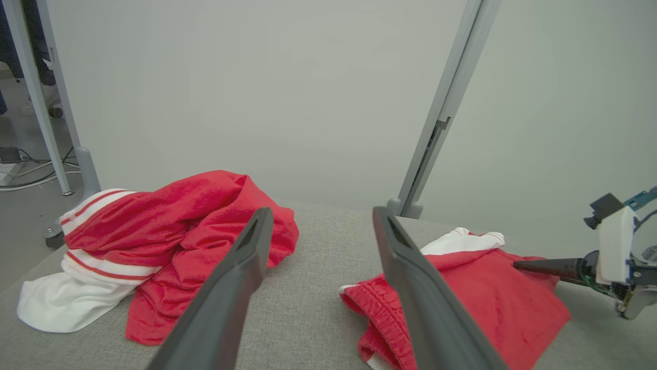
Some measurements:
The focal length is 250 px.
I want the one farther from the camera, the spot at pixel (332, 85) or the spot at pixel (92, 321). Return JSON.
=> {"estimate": "spot at pixel (332, 85)"}
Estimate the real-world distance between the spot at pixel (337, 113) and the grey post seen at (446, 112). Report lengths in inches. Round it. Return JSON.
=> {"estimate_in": 11}
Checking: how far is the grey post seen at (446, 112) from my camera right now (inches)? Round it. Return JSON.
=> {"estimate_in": 25}
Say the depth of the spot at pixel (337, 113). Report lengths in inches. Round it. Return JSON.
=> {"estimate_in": 26}
